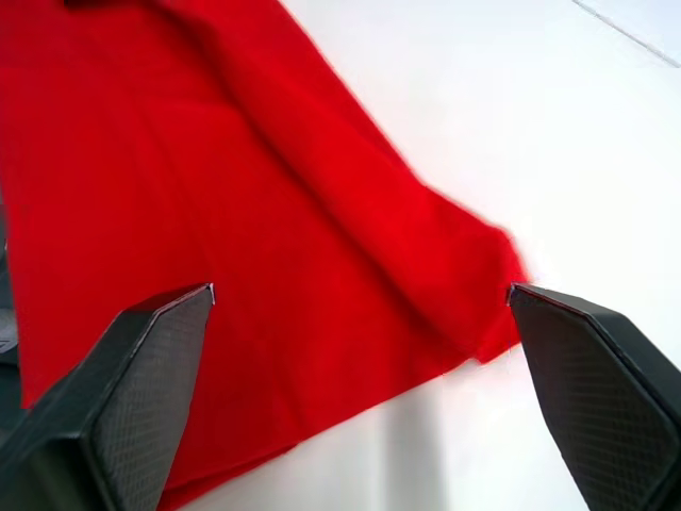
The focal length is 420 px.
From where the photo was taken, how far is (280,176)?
18.8cm

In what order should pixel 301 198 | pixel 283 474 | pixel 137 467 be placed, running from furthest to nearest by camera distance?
pixel 301 198 > pixel 283 474 > pixel 137 467

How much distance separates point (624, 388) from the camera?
62 mm

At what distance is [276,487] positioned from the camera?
0.396 feet

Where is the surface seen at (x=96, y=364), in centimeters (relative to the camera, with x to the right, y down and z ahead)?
(-3.6, 1.6, 6.1)

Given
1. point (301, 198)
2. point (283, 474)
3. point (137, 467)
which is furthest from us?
point (301, 198)

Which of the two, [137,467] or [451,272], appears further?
[451,272]

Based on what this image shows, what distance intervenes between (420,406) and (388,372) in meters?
0.01

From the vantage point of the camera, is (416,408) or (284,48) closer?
(416,408)

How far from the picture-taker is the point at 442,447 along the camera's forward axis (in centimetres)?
13.0

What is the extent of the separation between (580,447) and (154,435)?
0.238 ft

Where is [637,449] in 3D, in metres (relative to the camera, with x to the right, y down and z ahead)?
(0.043, 0.028, 0.059)

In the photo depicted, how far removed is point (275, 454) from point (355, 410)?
2.8cm

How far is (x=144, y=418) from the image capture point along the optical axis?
0.06m

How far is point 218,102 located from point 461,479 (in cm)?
19.8

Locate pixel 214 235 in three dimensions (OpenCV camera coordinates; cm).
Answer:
(-4.9, -0.7, 16.6)

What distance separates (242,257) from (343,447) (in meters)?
0.08

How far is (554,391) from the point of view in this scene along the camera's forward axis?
0.08 metres

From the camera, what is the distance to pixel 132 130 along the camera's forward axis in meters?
0.19

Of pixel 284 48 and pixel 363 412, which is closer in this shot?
pixel 363 412

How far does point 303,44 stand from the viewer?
0.808 feet

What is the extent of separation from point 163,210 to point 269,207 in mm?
43

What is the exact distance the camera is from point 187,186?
177mm
